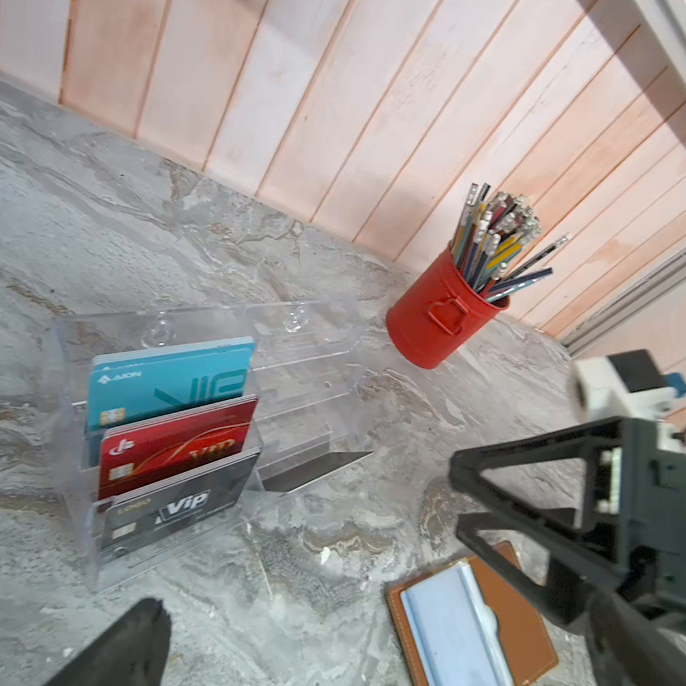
Dragging both straight at the camera, does the red cup reach it before the red card located at 169,444? Answer in JSON.
Answer: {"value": "no"}
Is the statement 'the red cup is to the left of the gripper, as the camera sees it' true or false? Answer in JSON.
Answer: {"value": "false"}
Which of the red cup or the red card located at 169,444 could be slid right, as the camera sees it, without getting any closer to the other? Answer in JSON.
Answer: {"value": "the red cup"}
For 'the gripper does not have the red card located at 169,444 on its ___ side' to be inaccurate in the camera view, which word goes in the blank, left or right? Answer in JSON.
Answer: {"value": "left"}
If the arm drove the camera straight at either of the red cup or the red card located at 169,444 at the same speed, which would leave less time to stop before impact? Answer in JSON.
Answer: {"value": "the red card"}
